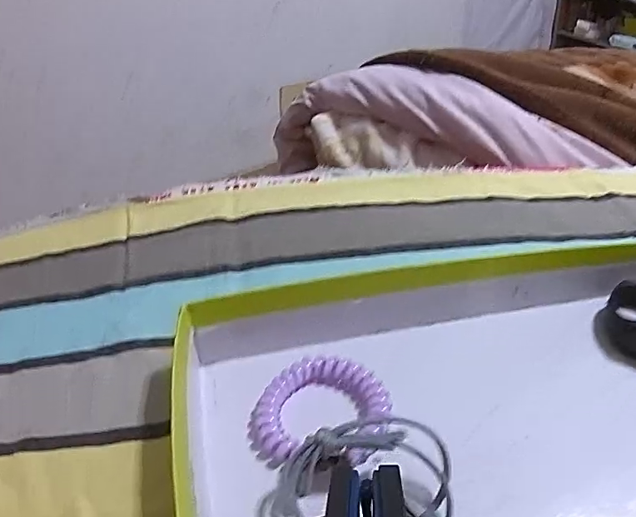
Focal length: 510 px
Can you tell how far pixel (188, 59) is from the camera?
It's roughly 1160 mm from the lens.

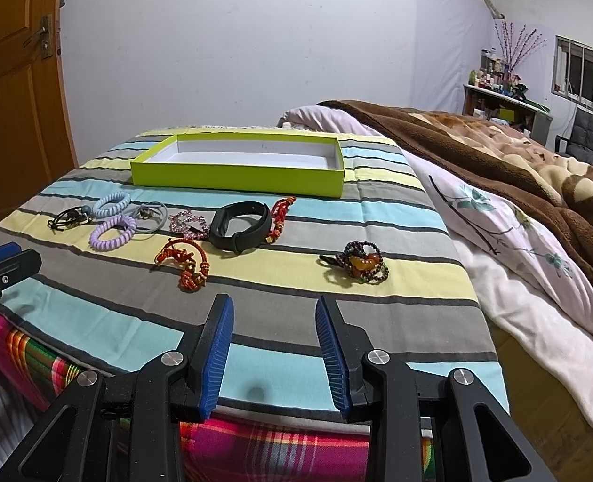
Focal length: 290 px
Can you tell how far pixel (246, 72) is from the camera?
It's roughly 1295 mm from the lens.

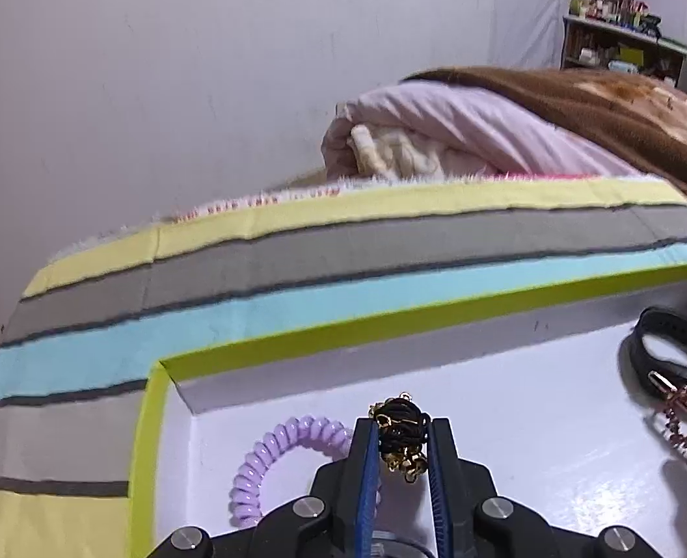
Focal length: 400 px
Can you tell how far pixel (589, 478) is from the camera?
It's roughly 112 mm from the lens.

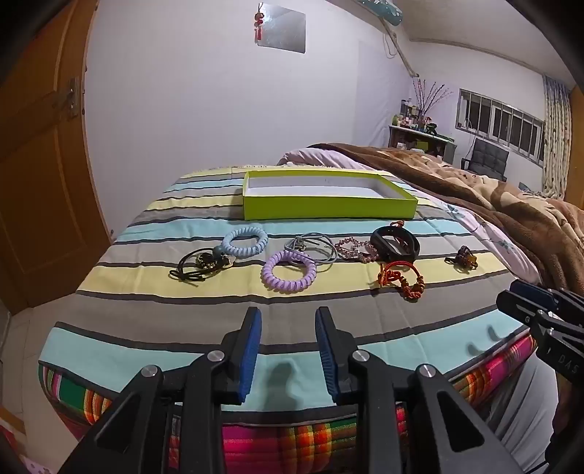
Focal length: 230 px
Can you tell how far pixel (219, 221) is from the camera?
It's roughly 301 mm from the lens.

